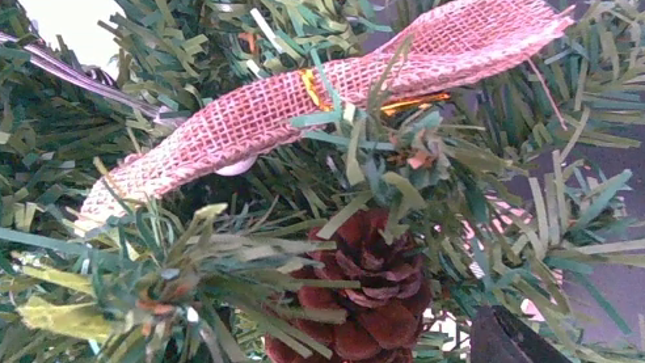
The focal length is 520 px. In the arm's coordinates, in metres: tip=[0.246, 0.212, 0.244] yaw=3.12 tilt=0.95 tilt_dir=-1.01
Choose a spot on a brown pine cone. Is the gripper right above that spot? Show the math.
Brown pine cone: at (378, 336)
Spot straight below the gripper: (354, 333)
Offset right in the picture ≈ 0.004 m
Offset up in the picture ≈ -0.001 m
Picture right, in the arm's axes = (cos(yaw), sin(yaw)) = (cos(3.12), sin(3.12)) = (-1.000, 0.022)
Picture up, in the arm's axes = (-sin(yaw), cos(yaw)) = (-0.022, -1.000)
Move = offset right × picture right + offset up × picture up = 0.004 × (-1.000, 0.022) + (-0.001) × (-0.022, -1.000) = (-0.004, 0.001) m
New position = tip + move = (0.246, 0.212) + (-0.004, 0.001) = (0.242, 0.213) m
Length of the move = √((-0.004)² + 0.001²) = 0.004 m
Lined up (within 0.02 m)? 0.004 < 0.02, so yes
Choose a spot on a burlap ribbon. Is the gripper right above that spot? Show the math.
Burlap ribbon: at (477, 36)
Spot straight below the gripper: (354, 333)
Offset right in the picture ≈ 0.021 m
Offset up in the picture ≈ 0.064 m
Picture right, in the arm's axes = (cos(yaw), sin(yaw)) = (cos(3.12), sin(3.12)) = (-1.000, 0.022)
Picture up, in the arm's axes = (-sin(yaw), cos(yaw)) = (-0.022, -1.000)
Move = offset right × picture right + offset up × picture up = 0.021 × (-1.000, 0.022) + 0.064 × (-0.022, -1.000) = (-0.022, -0.064) m
New position = tip + move = (0.246, 0.212) + (-0.022, -0.064) = (0.224, 0.148) m
Length of the move = √((-0.022)² + (-0.064)²) = 0.068 m
Lined up (within 0.02 m)? 0.068 ≥ 0.02, so no
